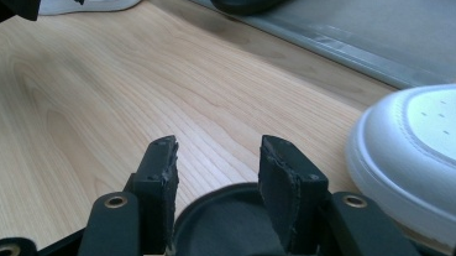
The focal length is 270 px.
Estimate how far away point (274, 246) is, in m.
0.157
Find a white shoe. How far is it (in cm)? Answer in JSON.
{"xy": [402, 152], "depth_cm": 14.3}
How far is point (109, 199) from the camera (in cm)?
7.0
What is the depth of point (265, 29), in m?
0.315
